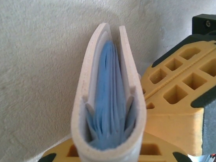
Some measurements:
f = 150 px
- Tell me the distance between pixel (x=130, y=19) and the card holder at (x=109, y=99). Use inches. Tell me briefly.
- Just about 2.4 inches.
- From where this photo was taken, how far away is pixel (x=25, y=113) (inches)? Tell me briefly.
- About 3.0 inches.
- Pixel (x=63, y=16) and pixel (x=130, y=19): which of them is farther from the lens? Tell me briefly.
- Pixel (x=130, y=19), I'd say.
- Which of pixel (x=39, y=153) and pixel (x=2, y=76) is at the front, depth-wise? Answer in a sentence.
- The nearer one is pixel (x=2, y=76).
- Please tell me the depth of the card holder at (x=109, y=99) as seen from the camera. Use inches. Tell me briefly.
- Roughly 2.5 inches from the viewpoint.
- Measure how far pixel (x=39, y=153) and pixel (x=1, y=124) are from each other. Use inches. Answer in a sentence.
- That's roughly 1.2 inches.
